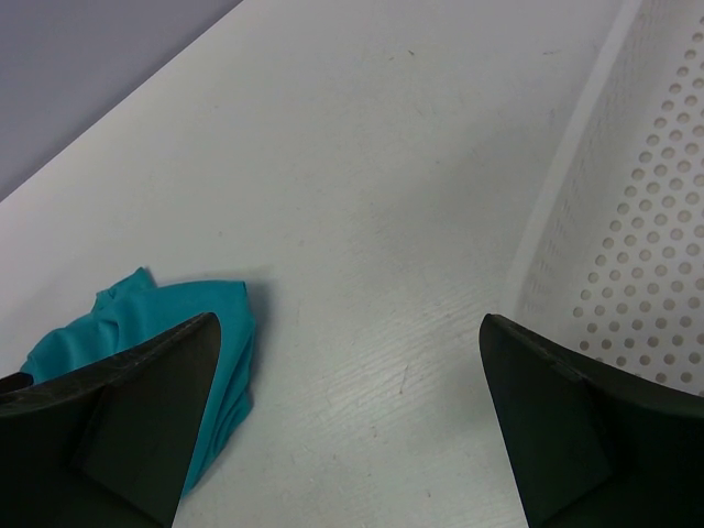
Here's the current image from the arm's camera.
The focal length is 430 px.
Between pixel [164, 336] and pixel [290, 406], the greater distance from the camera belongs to pixel [290, 406].
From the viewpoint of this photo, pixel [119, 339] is 14.2 in away.
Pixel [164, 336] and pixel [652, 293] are 10.6 in apart.
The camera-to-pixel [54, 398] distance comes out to 3.0 in.
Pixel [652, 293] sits 10.1 in from the camera.
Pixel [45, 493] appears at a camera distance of 2.6 in.
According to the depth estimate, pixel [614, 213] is 10.7 in from the camera.
